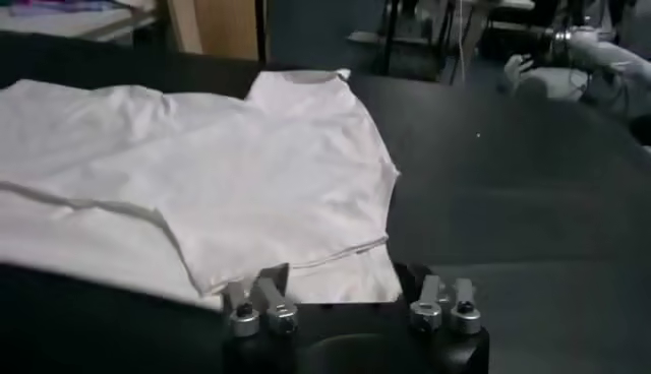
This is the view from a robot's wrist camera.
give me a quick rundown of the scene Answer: A white shirt is spread on a dark tabletop, covering the left and middle of the view. Metal gripper parts on a black mount show at the bottom edge. The background is dim and cluttered, with what looks like a light-colored robot arm at the upper right.
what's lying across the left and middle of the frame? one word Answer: Shirt
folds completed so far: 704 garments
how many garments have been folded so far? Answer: 704 garments
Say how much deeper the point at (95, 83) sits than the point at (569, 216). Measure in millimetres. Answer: 189
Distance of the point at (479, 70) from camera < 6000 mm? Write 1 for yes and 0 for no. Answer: 1
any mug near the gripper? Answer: No, no mug there
